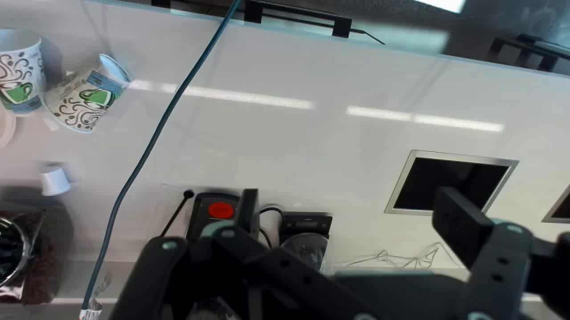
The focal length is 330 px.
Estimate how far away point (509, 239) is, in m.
0.110
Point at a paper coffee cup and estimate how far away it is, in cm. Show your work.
Location: (80, 99)
Opposite edges: (58, 123), (118, 63)
Size in pixels = √((118 − 58)² + (123 − 63)²) = 85 px
Actual size ≈ 13.1 cm
Depth = focal length × actual size ÷ size in pixels = 330 × 13.1 ÷ 85 = 50.9 cm
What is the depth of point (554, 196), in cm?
88.2
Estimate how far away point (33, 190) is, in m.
0.679
